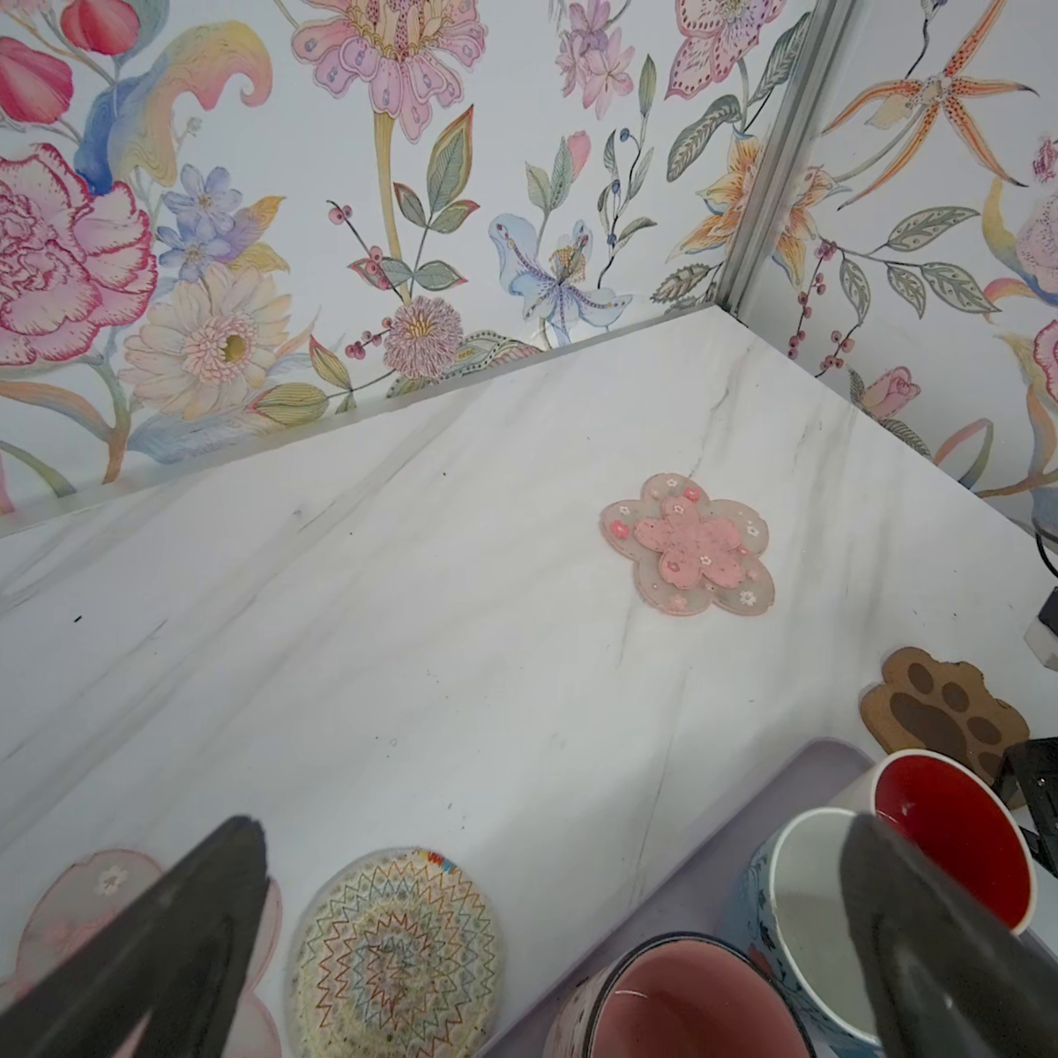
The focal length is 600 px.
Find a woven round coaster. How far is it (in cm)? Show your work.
Position in the image: (399, 949)
Edges: (294, 953), (501, 953)
Size in pixels = 501 − 294 = 207 px
Real size ≈ 10.6 cm
Distance from the camera = focal length × real size / size in pixels = 600 × 10.6 / 207 = 30.7 cm
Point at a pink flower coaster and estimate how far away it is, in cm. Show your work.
Position in the image: (694, 541)
Edges: (610, 544), (766, 544)
Size in pixels = 766 − 610 = 156 px
Real size ≈ 14.3 cm
Distance from the camera = focal length × real size / size in pixels = 600 × 14.3 / 156 = 55.0 cm
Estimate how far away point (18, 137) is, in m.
0.355
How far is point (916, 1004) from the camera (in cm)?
8.0
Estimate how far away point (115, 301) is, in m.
0.433
